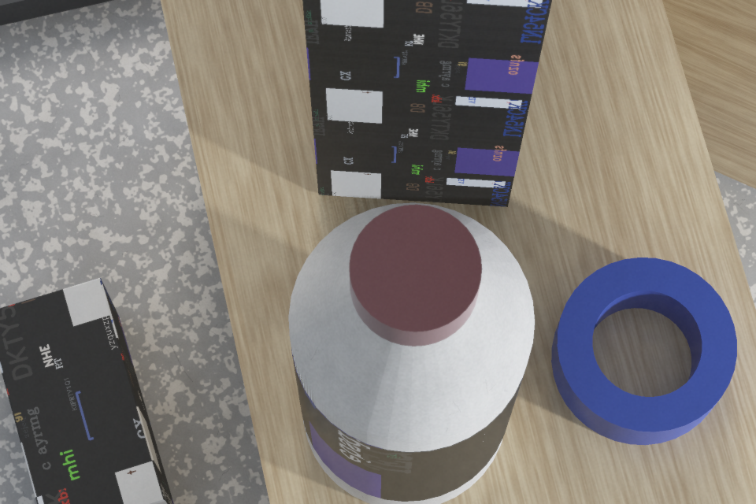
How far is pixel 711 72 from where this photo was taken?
937mm

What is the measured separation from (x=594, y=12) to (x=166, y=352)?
1.540ft

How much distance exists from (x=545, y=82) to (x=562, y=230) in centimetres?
4.9

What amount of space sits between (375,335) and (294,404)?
130 millimetres

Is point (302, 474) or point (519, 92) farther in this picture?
point (302, 474)

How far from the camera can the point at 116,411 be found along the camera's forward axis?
0.930 m

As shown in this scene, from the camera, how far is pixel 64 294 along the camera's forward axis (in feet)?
3.110

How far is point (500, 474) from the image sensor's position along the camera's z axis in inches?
22.06

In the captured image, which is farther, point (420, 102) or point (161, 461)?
point (161, 461)

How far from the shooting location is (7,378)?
93.5 cm

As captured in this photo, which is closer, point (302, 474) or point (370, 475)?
point (370, 475)

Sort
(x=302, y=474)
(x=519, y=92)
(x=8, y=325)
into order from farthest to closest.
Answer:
(x=8, y=325)
(x=302, y=474)
(x=519, y=92)

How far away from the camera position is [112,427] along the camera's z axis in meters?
0.928

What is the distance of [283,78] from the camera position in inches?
23.53

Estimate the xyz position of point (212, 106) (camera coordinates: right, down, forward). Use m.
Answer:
(-0.052, -0.046, 0.595)

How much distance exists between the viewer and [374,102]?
0.509 meters

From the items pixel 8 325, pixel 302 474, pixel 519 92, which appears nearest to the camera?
pixel 519 92

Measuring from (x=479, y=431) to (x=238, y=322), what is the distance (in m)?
0.121

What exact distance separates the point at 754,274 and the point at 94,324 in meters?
0.357

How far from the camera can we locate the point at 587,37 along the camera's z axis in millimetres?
602

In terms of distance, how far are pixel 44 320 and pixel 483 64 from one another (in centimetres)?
50.9

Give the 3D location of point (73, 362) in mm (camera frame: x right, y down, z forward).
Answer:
(-150, 55, 938)

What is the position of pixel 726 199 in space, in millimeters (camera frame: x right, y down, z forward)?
(192, -29, 1044)
